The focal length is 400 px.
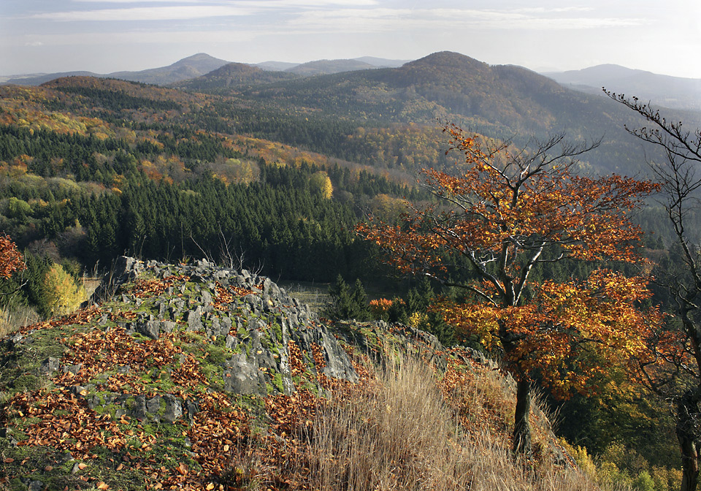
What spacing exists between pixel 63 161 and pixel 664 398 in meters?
96.3

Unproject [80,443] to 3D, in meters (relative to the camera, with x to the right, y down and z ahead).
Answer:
(-3.11, 2.27, 4.55)

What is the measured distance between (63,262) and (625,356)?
63615 mm

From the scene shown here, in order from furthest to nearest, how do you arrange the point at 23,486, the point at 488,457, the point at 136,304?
the point at 136,304 > the point at 488,457 > the point at 23,486

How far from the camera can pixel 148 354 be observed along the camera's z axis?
22.2ft

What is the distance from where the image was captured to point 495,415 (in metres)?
8.72

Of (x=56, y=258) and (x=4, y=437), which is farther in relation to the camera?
(x=56, y=258)

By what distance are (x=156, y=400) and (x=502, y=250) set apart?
8.64 meters

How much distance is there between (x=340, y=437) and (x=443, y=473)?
123cm

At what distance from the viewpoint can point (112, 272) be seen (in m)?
9.96

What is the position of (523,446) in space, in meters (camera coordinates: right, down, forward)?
(3.52, 4.08, 8.02)

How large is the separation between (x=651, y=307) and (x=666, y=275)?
130 inches

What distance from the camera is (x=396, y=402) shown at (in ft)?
16.9

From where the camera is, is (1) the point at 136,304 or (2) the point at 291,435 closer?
(2) the point at 291,435

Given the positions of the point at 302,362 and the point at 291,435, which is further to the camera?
the point at 302,362

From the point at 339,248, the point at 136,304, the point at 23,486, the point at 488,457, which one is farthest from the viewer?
the point at 339,248

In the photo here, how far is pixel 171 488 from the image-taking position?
4258 millimetres

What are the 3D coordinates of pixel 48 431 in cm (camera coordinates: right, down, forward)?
(-352, 217, 462)

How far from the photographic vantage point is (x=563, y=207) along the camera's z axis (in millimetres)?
9789

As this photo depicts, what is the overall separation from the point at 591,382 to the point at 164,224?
5682 centimetres

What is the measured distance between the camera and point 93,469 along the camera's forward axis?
4.27 meters

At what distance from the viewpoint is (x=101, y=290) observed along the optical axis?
10.0 meters

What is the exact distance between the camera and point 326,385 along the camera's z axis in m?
8.06
